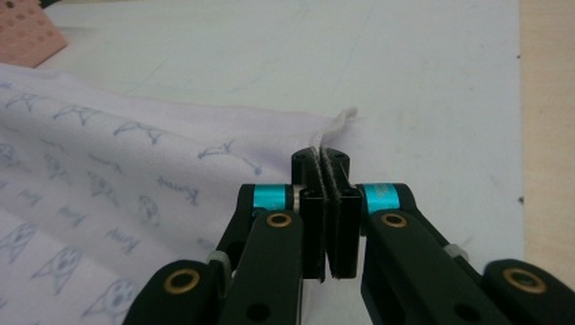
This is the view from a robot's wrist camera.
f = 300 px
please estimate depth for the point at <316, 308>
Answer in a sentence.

The point at <316, 308> lies at roughly 13.6 centimetres from the camera.

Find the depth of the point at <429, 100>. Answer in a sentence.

From the lens, the point at <429, 100> is about 20.3 centimetres away.

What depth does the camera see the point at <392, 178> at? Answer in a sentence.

The camera is separated from the point at <392, 178> by 17.1 centimetres.

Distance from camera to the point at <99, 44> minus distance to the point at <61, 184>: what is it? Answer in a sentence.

The point at <99, 44> is more remote from the camera than the point at <61, 184> by 19.9 centimetres.

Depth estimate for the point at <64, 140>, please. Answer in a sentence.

The camera depth at the point at <64, 140> is 19.1 centimetres.

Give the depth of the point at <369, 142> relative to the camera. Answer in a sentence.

From the lens, the point at <369, 142> is about 19.1 centimetres away.

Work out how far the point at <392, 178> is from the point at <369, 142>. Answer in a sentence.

As the crow flies, the point at <392, 178> to the point at <369, 142> is 3.1 centimetres.

